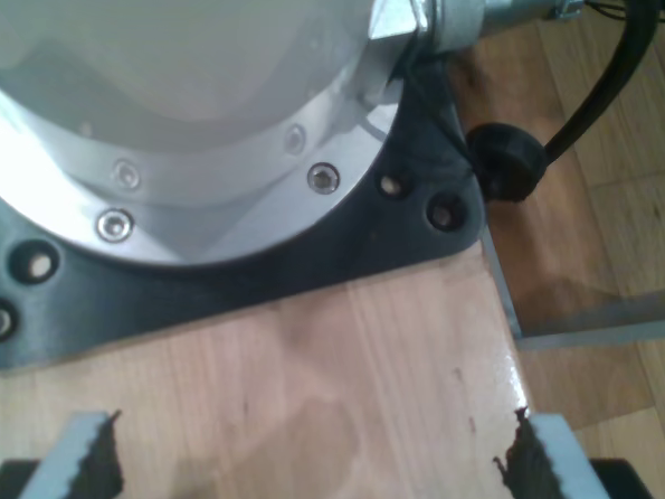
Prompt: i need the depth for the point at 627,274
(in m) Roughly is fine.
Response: 1.16 meters

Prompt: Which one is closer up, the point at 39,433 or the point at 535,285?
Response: the point at 39,433

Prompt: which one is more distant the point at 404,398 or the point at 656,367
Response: the point at 656,367

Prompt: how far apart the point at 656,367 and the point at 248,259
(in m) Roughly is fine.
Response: 1.11 meters

